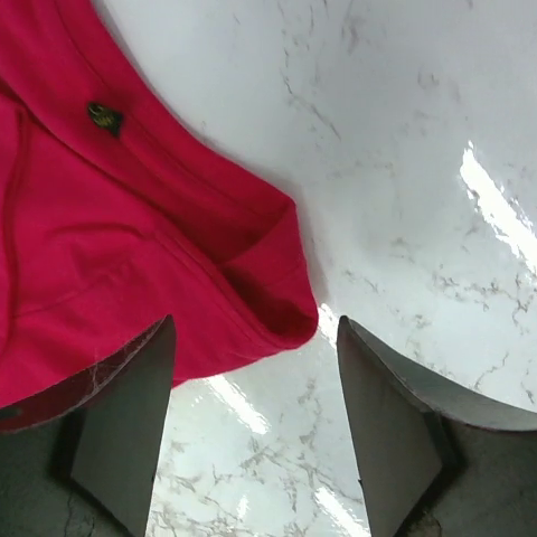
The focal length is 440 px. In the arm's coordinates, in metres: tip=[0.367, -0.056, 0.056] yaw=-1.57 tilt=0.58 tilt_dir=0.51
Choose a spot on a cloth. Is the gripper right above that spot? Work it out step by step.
Cloth: at (59, 232)
Spot straight below the gripper: (280, 291)
Gap right in the image ≈ -0.108 m
Gap up in the image ≈ 0.016 m
Image right, in the arm's axes = (cos(yaw), sin(yaw)) = (cos(-1.57), sin(-1.57)) = (0.001, -1.000)
Image up, in the arm's axes = (-sin(yaw), cos(yaw)) = (1.000, 0.001)
Move = gap right × image right + gap up × image up = -0.108 × (0.001, -1.000) + 0.016 × (1.000, 0.001) = (0.016, 0.108) m
Target = tip + move = (0.367, -0.056) + (0.016, 0.108) = (0.383, 0.052) m
Length of the move = √(0.016² + 0.108²) = 0.109 m
Lined up (within 0.02 m)? 0.109 ≥ 0.02, so no
